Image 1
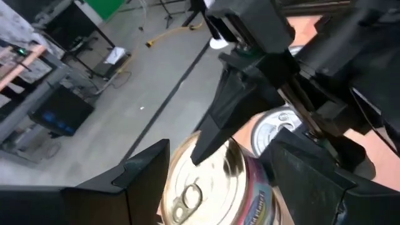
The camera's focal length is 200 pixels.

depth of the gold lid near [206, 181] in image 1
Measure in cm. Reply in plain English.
I'd say 16 cm.

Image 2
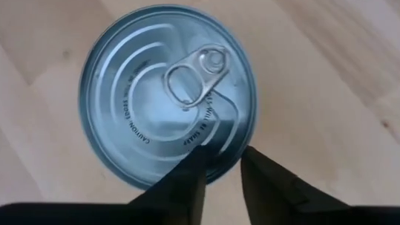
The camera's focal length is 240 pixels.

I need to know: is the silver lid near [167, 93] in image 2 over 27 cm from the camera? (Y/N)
N.

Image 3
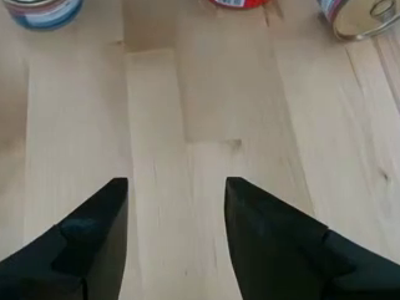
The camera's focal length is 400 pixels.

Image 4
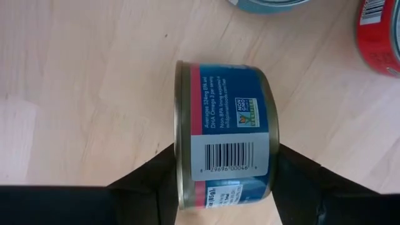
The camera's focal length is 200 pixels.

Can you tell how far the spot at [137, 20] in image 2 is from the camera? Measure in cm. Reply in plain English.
Close to 11 cm.

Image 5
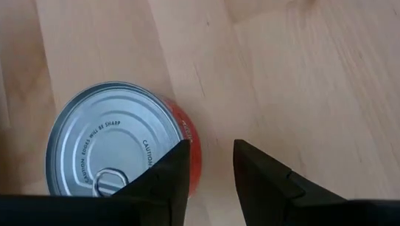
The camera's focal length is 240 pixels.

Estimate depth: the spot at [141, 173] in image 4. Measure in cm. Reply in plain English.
Looks like 7 cm.

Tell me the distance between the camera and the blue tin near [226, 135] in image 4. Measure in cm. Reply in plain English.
I'd say 8 cm.

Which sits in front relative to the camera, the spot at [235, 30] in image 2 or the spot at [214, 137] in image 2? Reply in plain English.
The spot at [214, 137] in image 2 is nearer.

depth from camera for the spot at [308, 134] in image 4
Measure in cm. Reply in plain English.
17 cm.

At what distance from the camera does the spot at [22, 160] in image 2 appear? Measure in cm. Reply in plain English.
20 cm or so.

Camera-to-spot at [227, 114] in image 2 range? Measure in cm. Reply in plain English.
Close to 11 cm.

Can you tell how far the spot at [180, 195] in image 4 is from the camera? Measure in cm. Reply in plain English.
I'd estimate 8 cm.

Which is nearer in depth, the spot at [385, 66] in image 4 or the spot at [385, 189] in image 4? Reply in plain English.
I'd say the spot at [385, 66] in image 4.

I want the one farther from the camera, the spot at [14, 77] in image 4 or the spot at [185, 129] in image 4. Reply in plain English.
The spot at [14, 77] in image 4 lies farther out.

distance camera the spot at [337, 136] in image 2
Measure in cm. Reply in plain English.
Roughly 15 cm from the viewpoint.

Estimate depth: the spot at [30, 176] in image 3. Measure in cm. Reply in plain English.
It's 33 cm away.

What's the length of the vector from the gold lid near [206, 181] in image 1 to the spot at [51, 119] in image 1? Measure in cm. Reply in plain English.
Approximately 260 cm.

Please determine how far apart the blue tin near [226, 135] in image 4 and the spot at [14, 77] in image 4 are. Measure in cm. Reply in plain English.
About 19 cm, straight-line.

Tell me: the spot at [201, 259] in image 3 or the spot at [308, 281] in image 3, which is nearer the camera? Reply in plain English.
Pretty sure it's the spot at [308, 281] in image 3.

